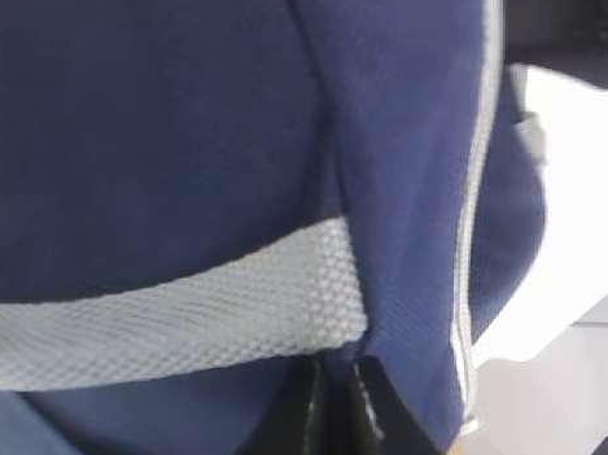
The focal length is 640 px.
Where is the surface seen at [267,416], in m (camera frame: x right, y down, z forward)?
(-0.005, 0.028, 0.093)

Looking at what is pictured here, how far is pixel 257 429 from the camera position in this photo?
0.09m

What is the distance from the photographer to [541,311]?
0.56 metres

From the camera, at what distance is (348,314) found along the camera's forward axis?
0.11 metres

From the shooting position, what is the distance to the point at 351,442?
95 millimetres

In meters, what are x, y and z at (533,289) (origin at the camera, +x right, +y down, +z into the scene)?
(0.201, 0.055, 0.554)

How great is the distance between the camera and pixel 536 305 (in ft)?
1.82

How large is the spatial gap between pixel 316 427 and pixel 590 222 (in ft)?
2.02

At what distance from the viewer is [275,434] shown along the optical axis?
0.288ft

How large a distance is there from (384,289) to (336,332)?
1.1 cm

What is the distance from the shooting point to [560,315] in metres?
0.59

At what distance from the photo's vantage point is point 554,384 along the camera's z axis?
1057mm

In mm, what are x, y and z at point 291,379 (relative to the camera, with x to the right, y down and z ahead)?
(-2, 25, 106)

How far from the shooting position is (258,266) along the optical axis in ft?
0.37
